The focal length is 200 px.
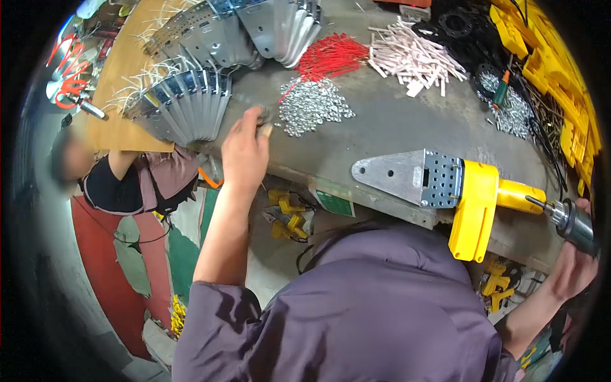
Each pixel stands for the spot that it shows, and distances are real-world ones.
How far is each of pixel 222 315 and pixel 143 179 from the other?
79.6 centimetres

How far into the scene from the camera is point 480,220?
0.495ft

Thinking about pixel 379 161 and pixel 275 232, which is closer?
pixel 379 161

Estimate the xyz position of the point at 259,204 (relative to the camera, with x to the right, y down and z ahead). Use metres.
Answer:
(-0.342, 0.039, 1.321)

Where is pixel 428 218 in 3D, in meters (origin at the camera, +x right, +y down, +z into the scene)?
(0.155, 0.026, 0.221)

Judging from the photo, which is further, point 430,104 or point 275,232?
point 275,232

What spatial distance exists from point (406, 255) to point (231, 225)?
0.874ft

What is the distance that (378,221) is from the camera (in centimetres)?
36.3

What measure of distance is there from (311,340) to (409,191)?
19.4 cm

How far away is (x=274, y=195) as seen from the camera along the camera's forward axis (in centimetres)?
121.0

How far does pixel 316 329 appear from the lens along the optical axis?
6.07 inches

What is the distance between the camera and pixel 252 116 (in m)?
0.234

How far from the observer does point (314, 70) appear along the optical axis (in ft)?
0.839

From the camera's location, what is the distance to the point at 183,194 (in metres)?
0.869

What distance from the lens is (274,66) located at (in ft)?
0.959

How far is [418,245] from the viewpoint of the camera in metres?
0.265

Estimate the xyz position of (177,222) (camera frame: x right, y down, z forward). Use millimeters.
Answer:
(-1429, 254, 1758)

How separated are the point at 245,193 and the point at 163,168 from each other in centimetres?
75.7

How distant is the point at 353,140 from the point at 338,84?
3.60 inches

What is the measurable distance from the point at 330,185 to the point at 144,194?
85.6cm
